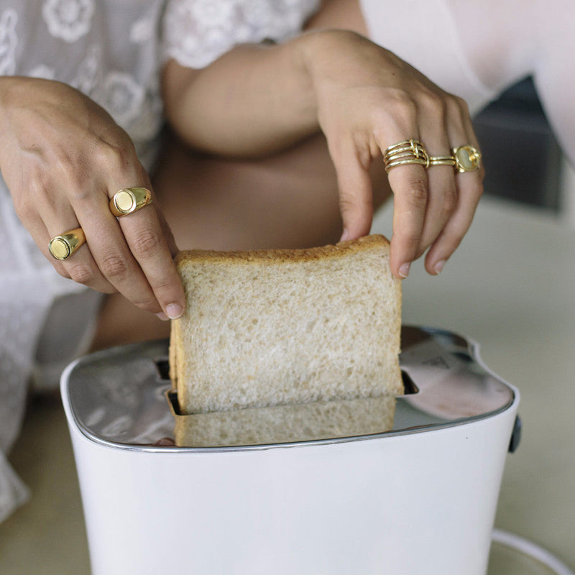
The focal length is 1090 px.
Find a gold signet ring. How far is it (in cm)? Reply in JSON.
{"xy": [129, 200], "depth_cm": 49.5}
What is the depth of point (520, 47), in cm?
69.5
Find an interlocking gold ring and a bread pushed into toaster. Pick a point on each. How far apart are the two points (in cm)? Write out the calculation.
Interlocking gold ring: pixel (405, 154), depth ≈ 53.8 cm
Bread pushed into toaster: pixel (286, 338), depth ≈ 52.7 cm
Gap in the image plane ≈ 10.8 cm
Depth gap = 53.8 − 52.7 = 1.1 cm
Straight-line distance = √(gap in the image plane² + depth gap²) = √(10.8² + 1.1²) = 10.9 cm
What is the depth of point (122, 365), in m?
0.554
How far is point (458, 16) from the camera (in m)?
0.699
